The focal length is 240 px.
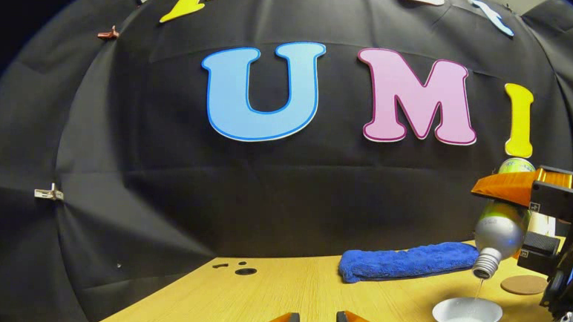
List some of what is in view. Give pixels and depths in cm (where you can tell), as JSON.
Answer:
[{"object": "water bottle", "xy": [500, 228]}, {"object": "blue towel", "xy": [408, 260], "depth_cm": 43.4}, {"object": "table", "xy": [230, 304], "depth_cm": 33.2}, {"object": "coaster", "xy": [524, 284]}]

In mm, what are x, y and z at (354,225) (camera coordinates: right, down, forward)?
(182, 195, 610)

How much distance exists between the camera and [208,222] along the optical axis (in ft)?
2.070

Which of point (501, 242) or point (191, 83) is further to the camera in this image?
point (191, 83)

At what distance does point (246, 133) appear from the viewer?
594 mm

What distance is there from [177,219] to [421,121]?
75.0 cm

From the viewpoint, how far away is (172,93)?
59.9 cm

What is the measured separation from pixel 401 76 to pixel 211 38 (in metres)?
0.555

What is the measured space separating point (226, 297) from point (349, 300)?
22.4 cm

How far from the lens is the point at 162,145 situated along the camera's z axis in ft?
1.981

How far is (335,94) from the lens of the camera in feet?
1.949

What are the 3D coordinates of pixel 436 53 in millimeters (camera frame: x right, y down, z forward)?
(434, -415, 572)

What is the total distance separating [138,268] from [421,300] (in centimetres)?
73.4

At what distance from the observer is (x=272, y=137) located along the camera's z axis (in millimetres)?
594

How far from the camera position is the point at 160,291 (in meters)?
0.371

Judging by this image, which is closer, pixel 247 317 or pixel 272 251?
pixel 247 317

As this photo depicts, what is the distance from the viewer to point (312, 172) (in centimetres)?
60.8

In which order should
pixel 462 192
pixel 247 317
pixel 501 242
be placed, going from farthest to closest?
pixel 462 192 → pixel 247 317 → pixel 501 242
